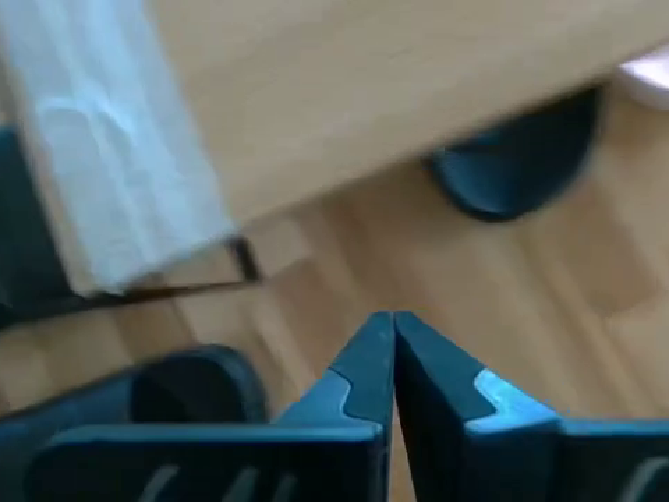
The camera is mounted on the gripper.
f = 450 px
Q: Quick one: depth of point (337, 82)?
A. 0.191 meters B. 0.124 meters
A: B
Q: Find the distance between point (506, 34) and point (134, 384).
A. 0.118 meters B. 0.245 meters
A: B
Q: Which one is more distant from the lens: point (619, 215) or point (187, 244)?
A. point (619, 215) B. point (187, 244)
A: A
